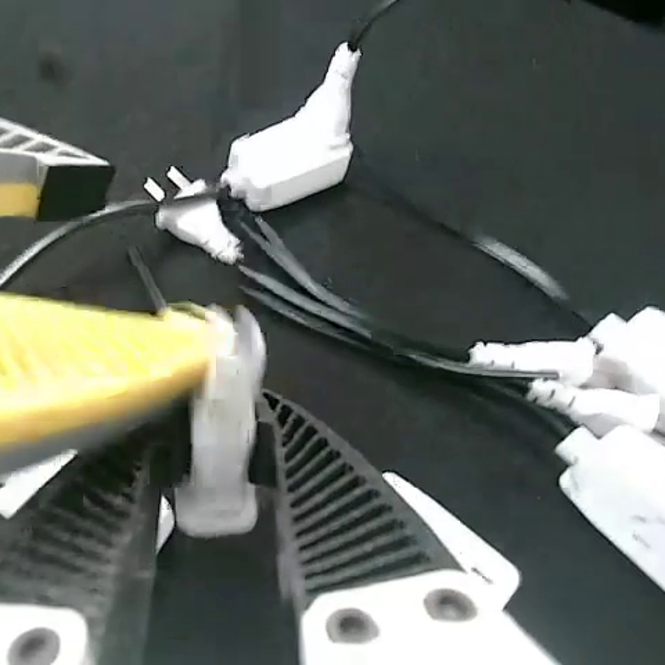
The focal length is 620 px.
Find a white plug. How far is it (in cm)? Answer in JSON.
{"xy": [293, 160], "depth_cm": 25.5}
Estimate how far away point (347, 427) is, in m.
0.22
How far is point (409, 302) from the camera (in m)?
0.25
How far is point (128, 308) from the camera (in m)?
0.23
